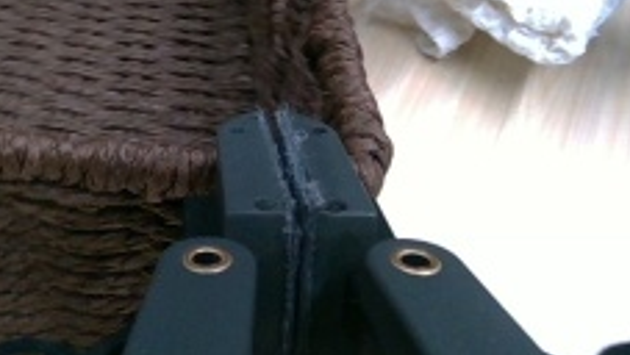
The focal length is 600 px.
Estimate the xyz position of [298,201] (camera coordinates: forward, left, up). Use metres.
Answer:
(0.087, 0.003, -0.003)

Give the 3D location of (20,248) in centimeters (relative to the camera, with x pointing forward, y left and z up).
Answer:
(14.6, 7.5, -1.8)

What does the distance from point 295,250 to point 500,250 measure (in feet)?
0.684

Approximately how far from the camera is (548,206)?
298 millimetres

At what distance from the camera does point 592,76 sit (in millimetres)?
373

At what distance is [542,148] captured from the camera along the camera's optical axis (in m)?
0.323

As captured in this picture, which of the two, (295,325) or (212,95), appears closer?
(295,325)

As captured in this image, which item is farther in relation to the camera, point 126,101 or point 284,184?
point 126,101

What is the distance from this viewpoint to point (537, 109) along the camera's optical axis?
343 millimetres

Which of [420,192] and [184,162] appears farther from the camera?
[420,192]

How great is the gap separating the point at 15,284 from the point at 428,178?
0.194 metres

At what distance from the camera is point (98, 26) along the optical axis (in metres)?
0.302

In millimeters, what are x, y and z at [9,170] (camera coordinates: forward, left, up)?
(125, 67, 1)

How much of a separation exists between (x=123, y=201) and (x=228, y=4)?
0.763ft

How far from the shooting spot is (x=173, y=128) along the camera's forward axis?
0.901ft

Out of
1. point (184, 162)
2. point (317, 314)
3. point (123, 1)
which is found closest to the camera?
point (317, 314)

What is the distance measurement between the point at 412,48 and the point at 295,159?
27.5 cm

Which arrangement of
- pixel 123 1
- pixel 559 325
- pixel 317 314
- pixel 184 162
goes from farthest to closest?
pixel 123 1 > pixel 559 325 > pixel 184 162 > pixel 317 314

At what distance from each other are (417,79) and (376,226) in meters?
0.267

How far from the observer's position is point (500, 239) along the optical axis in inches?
11.04

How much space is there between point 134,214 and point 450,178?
0.631ft

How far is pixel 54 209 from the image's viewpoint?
0.453 feet

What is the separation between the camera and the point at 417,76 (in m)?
0.341
